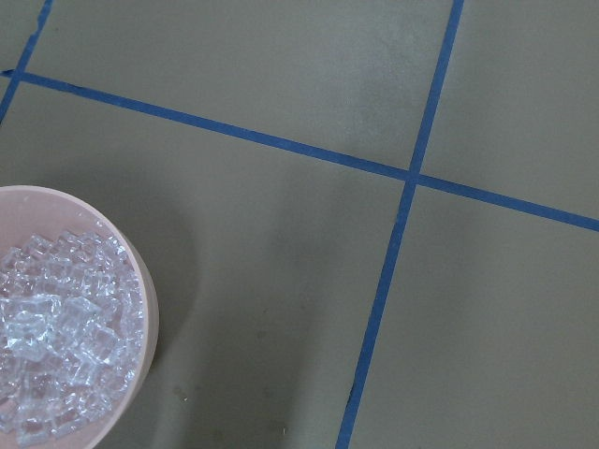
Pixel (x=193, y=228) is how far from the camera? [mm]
Close to 396 mm.
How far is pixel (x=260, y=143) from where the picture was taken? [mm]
Somewhere near 408 mm.
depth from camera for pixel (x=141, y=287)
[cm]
The depth is 30.2 cm.
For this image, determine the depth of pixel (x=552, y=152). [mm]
Roughly 393 mm.
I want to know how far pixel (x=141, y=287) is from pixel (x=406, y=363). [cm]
Around 22.3 cm.
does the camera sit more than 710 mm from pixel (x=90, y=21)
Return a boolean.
False
